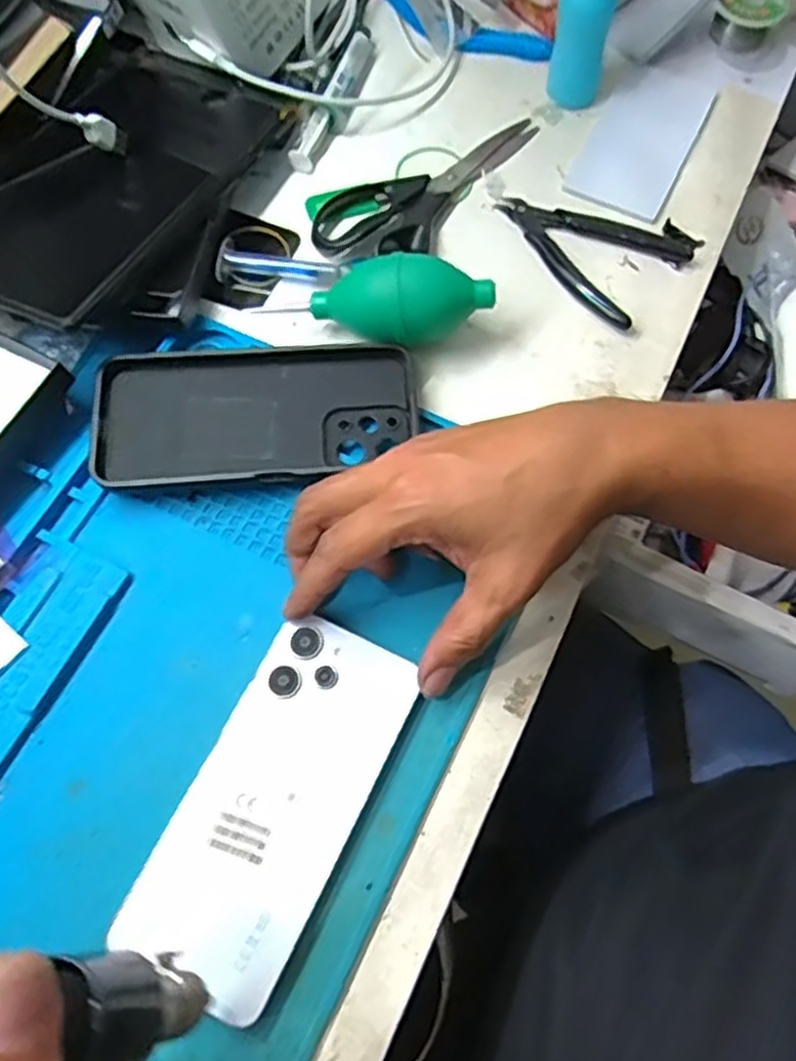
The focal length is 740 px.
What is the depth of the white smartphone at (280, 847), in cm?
33.7
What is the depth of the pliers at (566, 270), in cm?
46.6
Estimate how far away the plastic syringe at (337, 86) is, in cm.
49.9
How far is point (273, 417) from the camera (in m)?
0.400
